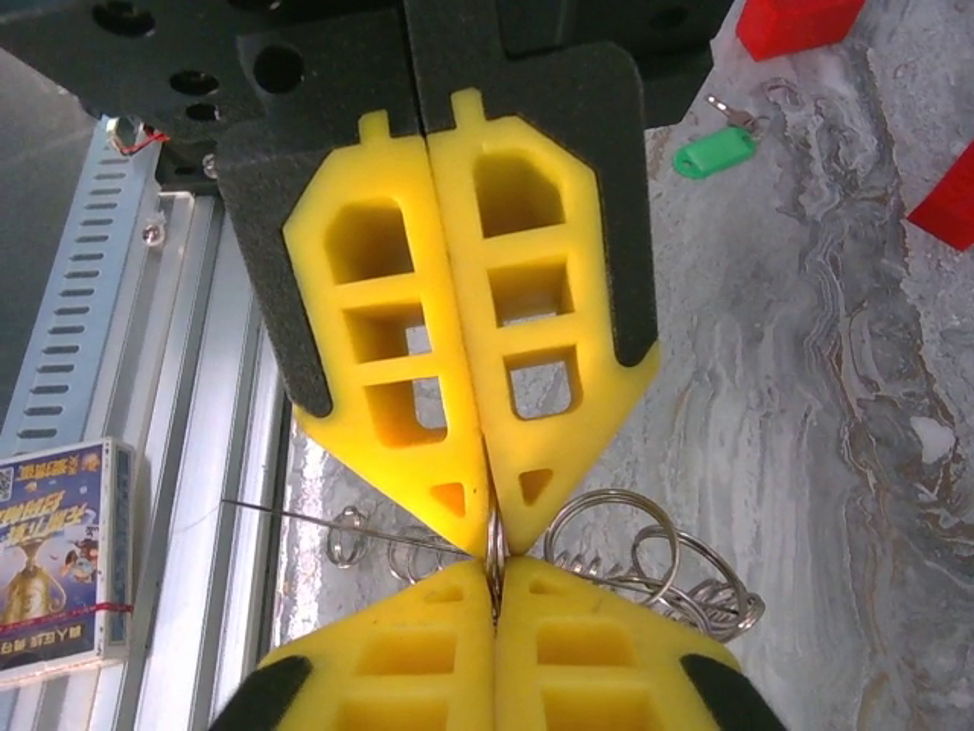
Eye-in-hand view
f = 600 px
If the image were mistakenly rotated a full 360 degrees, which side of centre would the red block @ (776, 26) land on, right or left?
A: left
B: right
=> B
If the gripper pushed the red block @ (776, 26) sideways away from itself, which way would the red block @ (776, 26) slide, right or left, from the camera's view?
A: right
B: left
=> A
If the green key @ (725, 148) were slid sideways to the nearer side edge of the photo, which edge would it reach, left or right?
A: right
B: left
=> A
